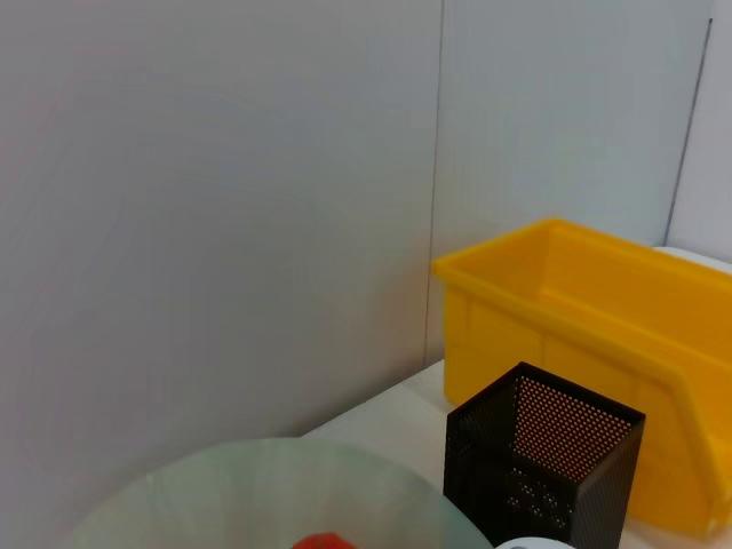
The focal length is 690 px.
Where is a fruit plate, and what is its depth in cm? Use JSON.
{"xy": [276, 493], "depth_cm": 40.3}
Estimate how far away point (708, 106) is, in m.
0.75
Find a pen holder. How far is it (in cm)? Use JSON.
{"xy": [538, 469], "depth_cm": 31.4}
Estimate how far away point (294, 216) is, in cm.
44.9
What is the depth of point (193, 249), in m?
0.41
